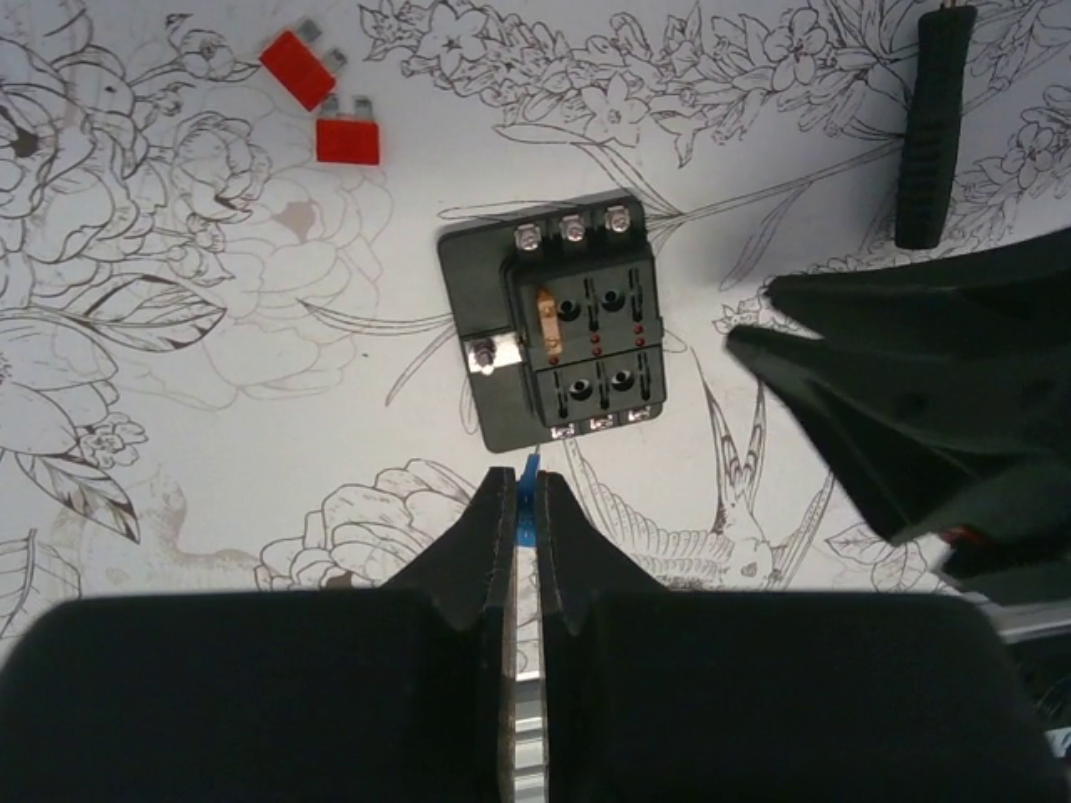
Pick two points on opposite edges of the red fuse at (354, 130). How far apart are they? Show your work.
Real size ≈ 1.9 cm
Edges: (315, 130), (379, 130)
Apparent size = 379 - 315 = 64 px
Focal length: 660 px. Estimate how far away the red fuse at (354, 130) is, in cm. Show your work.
Distance from the camera = focal length * real size / apparent size = 660 * 1.9 / 64 = 19.6 cm
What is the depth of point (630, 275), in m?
0.216
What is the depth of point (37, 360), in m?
0.219
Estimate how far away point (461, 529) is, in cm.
10.4
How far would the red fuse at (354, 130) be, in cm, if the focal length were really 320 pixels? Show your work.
Distance from the camera = focal length * real size / apparent size = 320 * 1.9 / 64 = 9.5 cm
